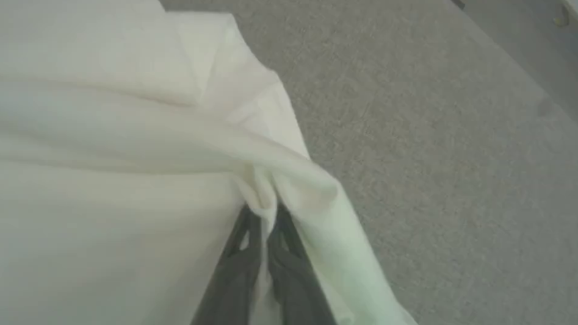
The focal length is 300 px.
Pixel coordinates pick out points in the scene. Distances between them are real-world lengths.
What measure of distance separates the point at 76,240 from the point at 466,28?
236 millimetres

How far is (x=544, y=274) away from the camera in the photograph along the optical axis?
198mm

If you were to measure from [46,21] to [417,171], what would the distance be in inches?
6.59

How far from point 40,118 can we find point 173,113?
0.129 feet

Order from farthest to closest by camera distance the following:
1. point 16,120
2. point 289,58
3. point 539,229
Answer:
point 539,229
point 289,58
point 16,120

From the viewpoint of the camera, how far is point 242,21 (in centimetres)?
12.8

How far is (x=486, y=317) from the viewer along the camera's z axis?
16.9 centimetres

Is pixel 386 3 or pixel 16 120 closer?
pixel 16 120

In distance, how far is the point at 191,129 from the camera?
0.10 meters

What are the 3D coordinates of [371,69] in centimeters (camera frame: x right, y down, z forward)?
(4.0, -4.6, 15.6)

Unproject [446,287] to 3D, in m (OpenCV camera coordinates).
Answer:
(0.080, 0.064, 0.157)

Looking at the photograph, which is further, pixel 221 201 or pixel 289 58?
pixel 289 58

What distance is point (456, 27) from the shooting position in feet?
0.64

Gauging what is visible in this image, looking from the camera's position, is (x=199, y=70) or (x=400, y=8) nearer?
(x=199, y=70)

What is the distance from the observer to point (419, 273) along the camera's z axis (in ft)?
0.49

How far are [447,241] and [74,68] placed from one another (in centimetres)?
18.1

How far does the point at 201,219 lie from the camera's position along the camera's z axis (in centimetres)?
9.8

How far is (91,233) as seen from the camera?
89mm

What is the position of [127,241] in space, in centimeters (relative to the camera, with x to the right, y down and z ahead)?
(-5.4, 2.6, 9.3)

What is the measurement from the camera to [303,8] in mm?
144

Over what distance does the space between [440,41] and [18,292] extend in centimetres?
22.8

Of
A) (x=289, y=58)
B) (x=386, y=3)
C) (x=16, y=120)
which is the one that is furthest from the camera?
(x=386, y=3)

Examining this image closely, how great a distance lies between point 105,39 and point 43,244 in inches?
2.80
